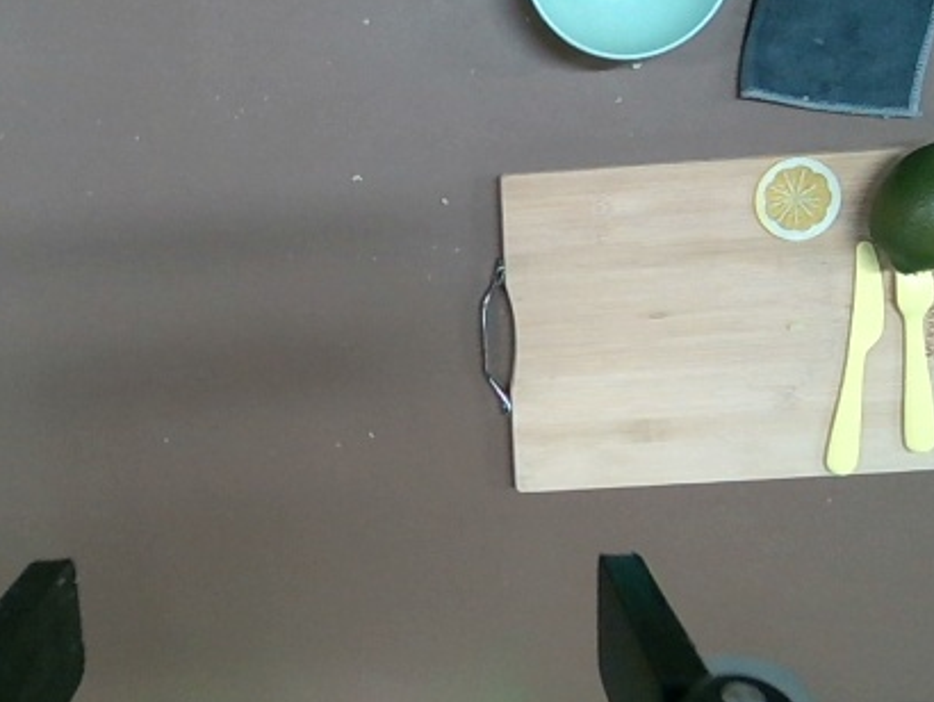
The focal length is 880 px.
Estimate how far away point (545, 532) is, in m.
0.67
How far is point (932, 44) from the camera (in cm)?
59.8
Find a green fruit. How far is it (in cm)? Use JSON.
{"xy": [932, 199], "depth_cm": 54.7}
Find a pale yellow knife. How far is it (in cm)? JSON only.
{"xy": [866, 315], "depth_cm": 62.3}
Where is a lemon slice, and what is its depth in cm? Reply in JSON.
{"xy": [796, 199], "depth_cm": 61.0}
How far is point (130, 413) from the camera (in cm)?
66.2
